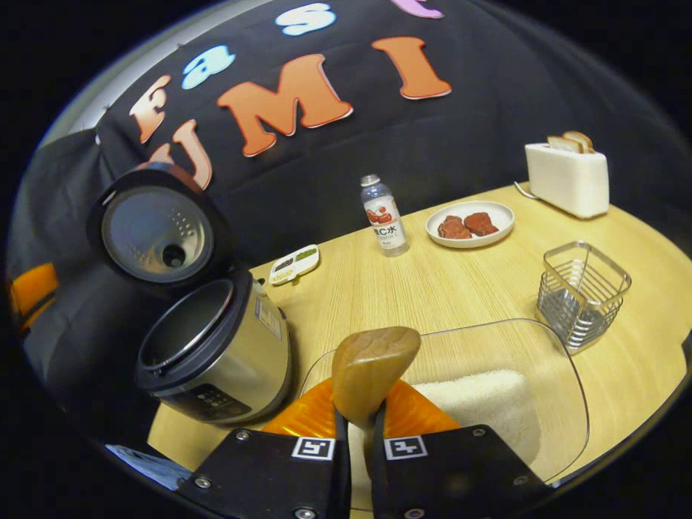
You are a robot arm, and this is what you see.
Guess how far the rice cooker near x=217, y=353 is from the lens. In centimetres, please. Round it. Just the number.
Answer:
20
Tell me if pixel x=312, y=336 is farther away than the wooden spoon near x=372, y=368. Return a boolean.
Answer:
True
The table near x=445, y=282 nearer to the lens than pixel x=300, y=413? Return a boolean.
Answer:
False
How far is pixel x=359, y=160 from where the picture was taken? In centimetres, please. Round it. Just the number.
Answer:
64
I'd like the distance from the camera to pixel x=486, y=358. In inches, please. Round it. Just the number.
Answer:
9
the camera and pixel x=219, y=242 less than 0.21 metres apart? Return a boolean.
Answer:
False
